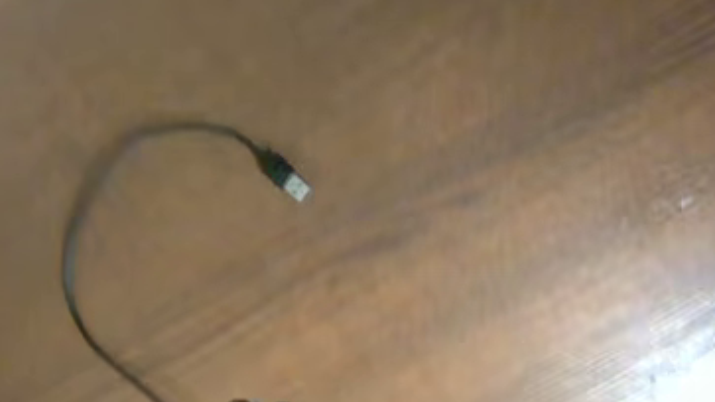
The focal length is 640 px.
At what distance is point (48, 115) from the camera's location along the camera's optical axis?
0.39 metres

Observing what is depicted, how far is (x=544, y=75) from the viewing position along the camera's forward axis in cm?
39.1

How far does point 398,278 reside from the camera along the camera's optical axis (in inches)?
15.18

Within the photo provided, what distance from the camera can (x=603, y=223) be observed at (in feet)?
1.27

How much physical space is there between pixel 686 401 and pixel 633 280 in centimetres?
7.1

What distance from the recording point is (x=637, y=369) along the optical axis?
0.38m

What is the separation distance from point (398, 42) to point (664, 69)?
150 millimetres

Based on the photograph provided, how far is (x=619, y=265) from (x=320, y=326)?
17.4cm

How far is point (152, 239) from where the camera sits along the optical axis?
388 mm

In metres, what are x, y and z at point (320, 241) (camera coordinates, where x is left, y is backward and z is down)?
(0.024, -0.387, 0.024)

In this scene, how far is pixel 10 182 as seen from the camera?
15.40 inches

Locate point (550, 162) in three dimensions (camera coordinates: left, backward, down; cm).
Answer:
(-10.9, -38.8, -2.2)

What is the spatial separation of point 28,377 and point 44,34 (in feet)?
0.74

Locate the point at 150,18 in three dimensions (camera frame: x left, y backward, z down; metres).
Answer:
(0.133, -0.396, -0.117)

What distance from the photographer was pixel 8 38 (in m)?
0.40

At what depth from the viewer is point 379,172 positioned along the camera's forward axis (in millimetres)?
389

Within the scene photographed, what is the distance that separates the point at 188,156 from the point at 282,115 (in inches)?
2.54

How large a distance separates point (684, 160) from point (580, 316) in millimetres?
105
